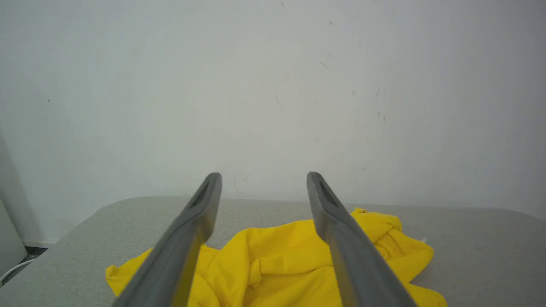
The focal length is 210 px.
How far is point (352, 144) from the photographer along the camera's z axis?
1.938 feet

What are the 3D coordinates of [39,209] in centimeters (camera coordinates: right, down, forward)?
(-78.4, 20.4, 67.3)

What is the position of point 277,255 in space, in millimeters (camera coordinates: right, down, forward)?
(8, 141, 278)

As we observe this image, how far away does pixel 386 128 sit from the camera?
57.5 centimetres

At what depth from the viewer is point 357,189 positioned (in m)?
0.637

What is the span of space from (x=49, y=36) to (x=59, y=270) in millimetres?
568

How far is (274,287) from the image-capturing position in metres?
0.252

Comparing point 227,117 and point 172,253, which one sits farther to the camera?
point 227,117

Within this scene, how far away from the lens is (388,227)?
1.069 feet

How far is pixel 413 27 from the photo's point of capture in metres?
0.494

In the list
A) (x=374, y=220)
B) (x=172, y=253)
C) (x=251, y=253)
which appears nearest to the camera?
(x=172, y=253)

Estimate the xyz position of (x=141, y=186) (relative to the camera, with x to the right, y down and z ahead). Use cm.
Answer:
(-39.5, 11.4, 64.0)

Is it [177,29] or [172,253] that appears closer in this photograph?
[172,253]

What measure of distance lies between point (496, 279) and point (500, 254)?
0.251 ft

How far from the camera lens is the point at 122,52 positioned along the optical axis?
51.6 cm

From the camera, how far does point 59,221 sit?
0.689 metres

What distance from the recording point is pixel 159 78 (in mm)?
537

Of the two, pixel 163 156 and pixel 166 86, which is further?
pixel 163 156

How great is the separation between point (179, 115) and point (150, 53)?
0.166 m

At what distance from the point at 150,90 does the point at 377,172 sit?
67.3cm

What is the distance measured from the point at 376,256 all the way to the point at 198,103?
0.566m

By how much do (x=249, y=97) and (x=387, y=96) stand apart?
14.34 inches

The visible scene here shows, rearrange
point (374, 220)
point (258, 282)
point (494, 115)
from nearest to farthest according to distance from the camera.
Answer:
point (258, 282) → point (374, 220) → point (494, 115)
